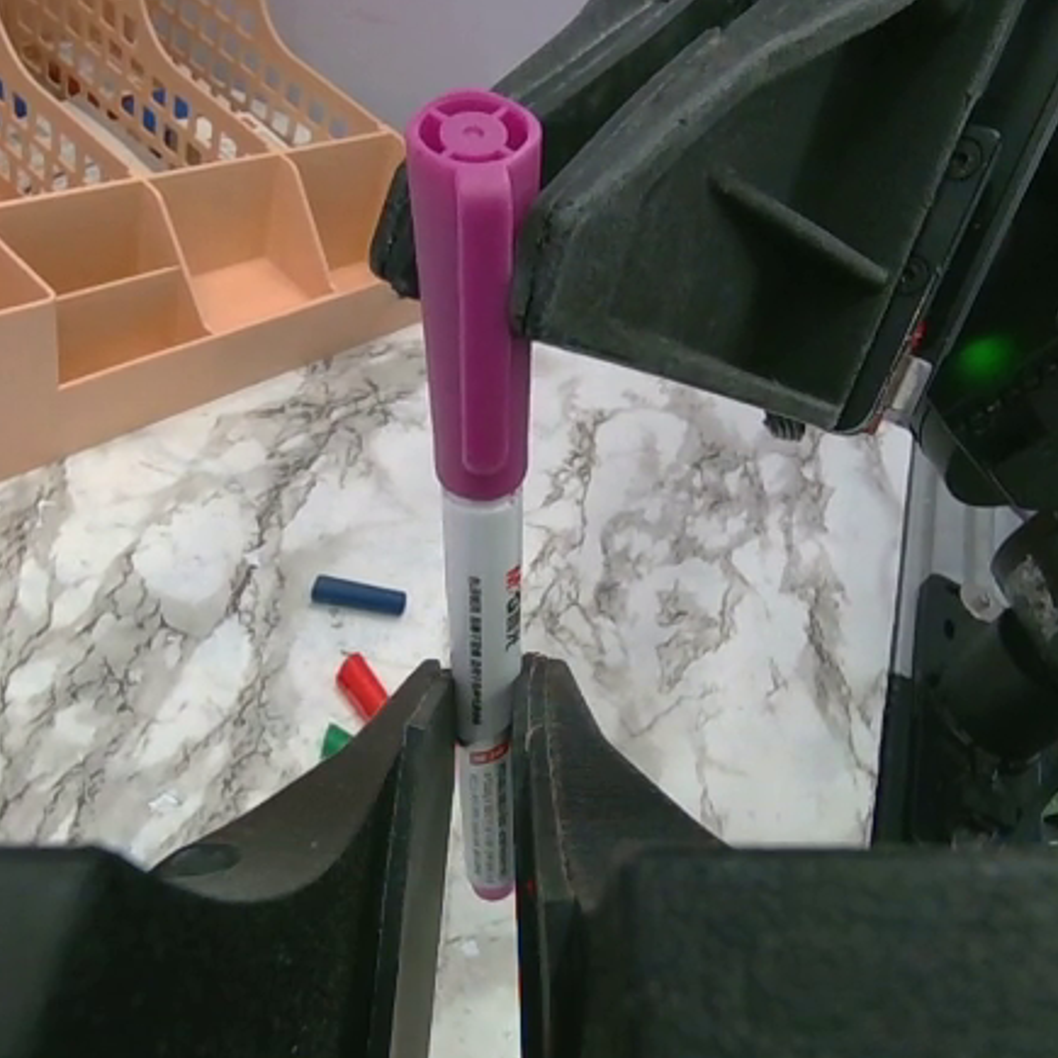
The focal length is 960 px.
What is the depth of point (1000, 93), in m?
0.153
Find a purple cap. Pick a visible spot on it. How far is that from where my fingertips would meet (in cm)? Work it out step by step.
Where the fingertips would meet: at (485, 681), depth ≈ 14.9 cm
Purple cap: at (477, 147), depth ≈ 8.7 cm
Forward = object depth - fingertip depth = 8.7 - 14.9 = -6.2 cm
Right of the fingertips ≈ 0.2 cm
Down from the fingertips ≈ -5.7 cm
Straight-line distance = √(forward² + right² + down²) = √((-6.2)² + 0.2² + (-5.7)²) = 8.4 cm
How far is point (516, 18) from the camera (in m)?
0.640
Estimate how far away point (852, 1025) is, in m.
0.030
